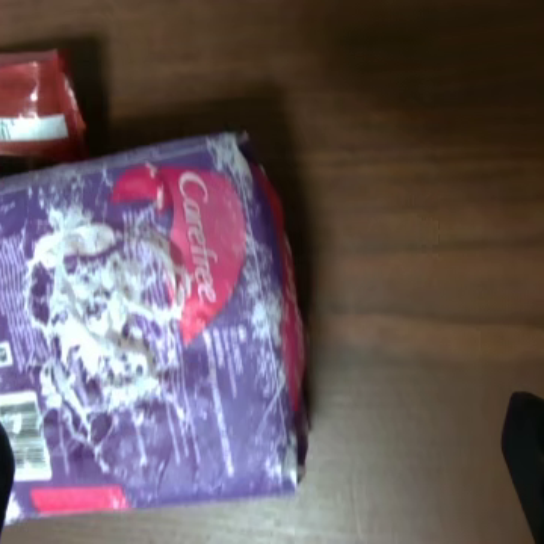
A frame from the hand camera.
How far is the purple box at (x=120, y=251) from where the picture was taken? Give it in millimeters. Format: JSON
Answer:
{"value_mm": 154}
Horizontal and vertical move so the jaws point at the purple box at (x=120, y=251)? Give it in millimeters. Format: JSON Use signs: + is left and up.
Answer:
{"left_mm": 39, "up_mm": 12}
